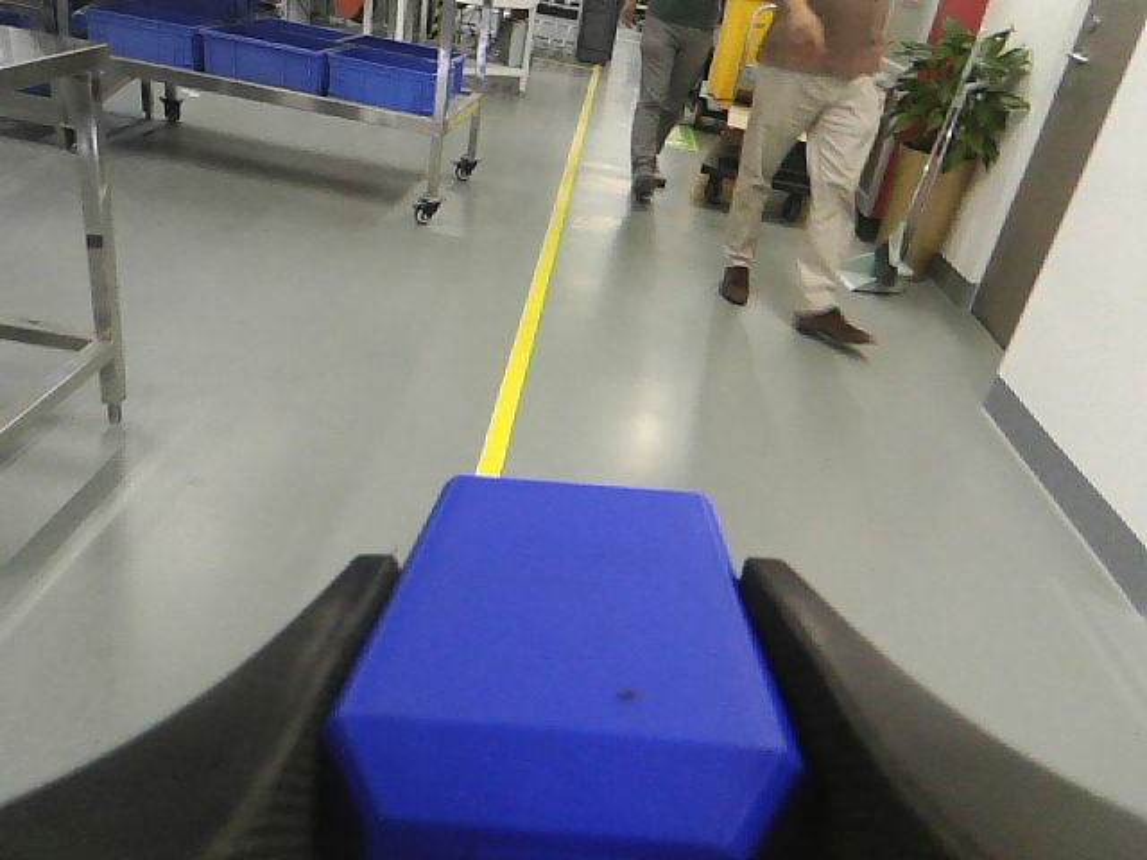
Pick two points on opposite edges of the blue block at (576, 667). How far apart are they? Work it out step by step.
Actual span ~ 4.3 cm
Edges: (353, 667), (766, 667)
Span in the image = 766 - 353 = 413 px
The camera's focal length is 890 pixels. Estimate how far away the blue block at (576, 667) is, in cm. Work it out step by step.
Depth = focal length * actual span / span in the image = 890 * 4.3 / 413 = 9.3 cm
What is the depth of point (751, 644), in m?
0.10
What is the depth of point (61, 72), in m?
1.47
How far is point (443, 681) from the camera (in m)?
0.09
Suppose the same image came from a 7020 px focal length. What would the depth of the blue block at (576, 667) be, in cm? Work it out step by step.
Depth = focal length * actual span / span in the image = 7020 * 4.3 / 413 = 73.1 cm
